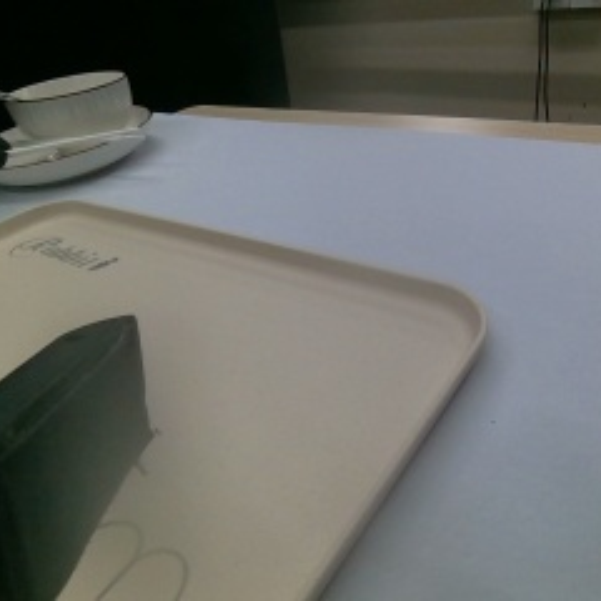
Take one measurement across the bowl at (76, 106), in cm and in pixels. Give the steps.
Real size: about 10.5 cm
Opposite edges: (13, 114), (131, 96)
Size in the image = sqrt((131 - 13)^2 + (114 - 96)^2) = 119 px
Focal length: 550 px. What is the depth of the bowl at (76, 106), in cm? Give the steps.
Depth = focal length * real size / size in the image = 550 * 10.5 / 119 = 48.5 cm
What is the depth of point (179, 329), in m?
0.279
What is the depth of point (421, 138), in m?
0.463
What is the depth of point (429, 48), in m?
1.621
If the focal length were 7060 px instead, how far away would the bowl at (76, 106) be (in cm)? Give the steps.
Depth = focal length * real size / size in the image = 7060 * 10.5 / 119 = 622.9 cm
